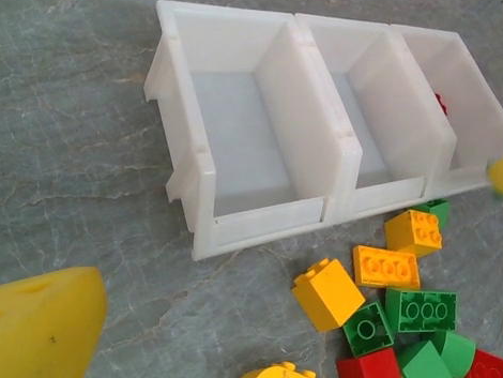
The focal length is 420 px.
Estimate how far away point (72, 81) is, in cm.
32.6
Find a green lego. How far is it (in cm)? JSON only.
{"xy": [439, 207], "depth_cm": 41.4}
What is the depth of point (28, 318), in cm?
7.2
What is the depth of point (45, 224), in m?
0.268
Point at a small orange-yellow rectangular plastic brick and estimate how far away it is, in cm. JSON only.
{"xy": [379, 268], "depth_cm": 36.0}
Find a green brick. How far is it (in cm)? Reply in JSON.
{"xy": [367, 330], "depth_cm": 32.4}
